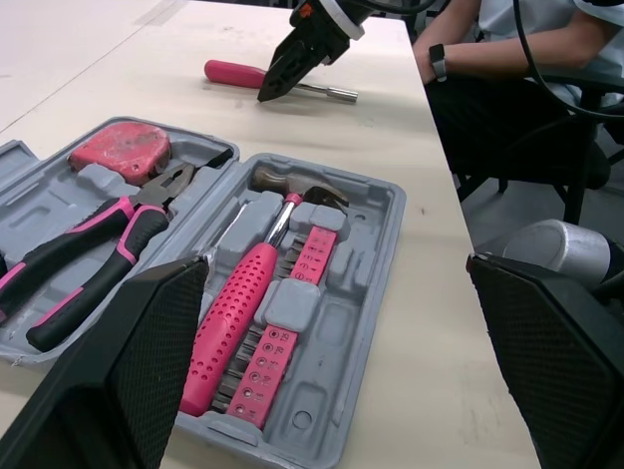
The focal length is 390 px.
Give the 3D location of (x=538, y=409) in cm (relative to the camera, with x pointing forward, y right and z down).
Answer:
(7.3, 4.3, 3.3)

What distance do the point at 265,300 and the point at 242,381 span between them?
4.6 cm

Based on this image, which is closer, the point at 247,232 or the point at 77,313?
the point at 77,313

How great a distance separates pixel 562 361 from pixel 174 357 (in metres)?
0.07

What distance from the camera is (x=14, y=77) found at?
411mm

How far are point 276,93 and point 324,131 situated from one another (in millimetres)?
73

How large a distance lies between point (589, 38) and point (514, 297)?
95.7cm

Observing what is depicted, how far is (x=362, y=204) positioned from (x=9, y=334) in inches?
8.50

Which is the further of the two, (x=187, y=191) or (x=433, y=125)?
(x=433, y=125)

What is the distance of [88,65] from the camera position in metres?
0.45

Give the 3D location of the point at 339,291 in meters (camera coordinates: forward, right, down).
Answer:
(0.219, 0.015, 0.032)

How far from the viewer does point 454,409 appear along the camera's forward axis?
0.19 meters

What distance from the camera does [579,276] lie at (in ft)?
1.10

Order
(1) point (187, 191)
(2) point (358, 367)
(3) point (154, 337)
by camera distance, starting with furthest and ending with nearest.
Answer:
1. (1) point (187, 191)
2. (2) point (358, 367)
3. (3) point (154, 337)

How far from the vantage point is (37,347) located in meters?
0.18

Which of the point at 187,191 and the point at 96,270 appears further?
the point at 187,191

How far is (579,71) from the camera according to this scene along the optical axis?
32.29 inches

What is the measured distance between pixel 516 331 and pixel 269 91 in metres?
0.37

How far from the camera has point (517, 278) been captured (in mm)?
79

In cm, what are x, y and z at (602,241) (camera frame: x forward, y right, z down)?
(34.4, 25.6, 0.7)

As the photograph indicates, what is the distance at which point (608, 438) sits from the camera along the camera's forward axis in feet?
0.19

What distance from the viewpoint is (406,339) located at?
0.21 metres

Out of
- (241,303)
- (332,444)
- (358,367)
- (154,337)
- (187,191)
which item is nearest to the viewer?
(154,337)
